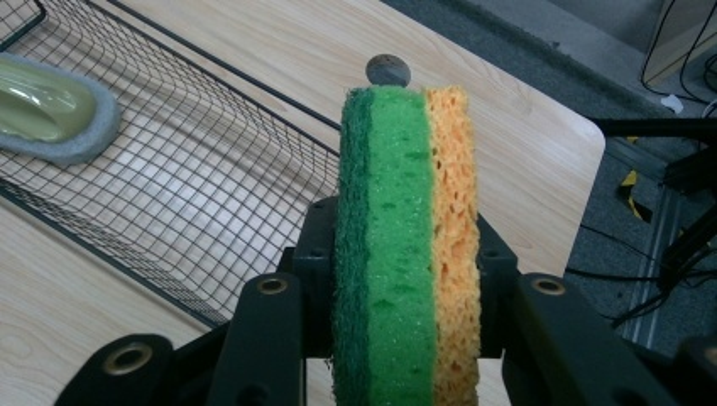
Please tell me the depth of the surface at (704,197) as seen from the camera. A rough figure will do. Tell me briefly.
1115 mm.

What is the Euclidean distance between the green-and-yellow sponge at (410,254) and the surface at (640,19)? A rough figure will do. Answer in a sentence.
It's about 1781 mm.

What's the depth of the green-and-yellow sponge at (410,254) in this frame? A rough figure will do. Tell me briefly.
Depth: 67 mm.

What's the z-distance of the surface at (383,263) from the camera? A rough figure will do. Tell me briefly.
Somewhere near 66 mm.

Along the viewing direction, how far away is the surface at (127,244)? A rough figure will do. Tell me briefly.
Estimated at 298 mm.

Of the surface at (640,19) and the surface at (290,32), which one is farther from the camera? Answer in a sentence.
The surface at (640,19) is more distant.

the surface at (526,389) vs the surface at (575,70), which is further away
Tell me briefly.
The surface at (575,70), I'd say.

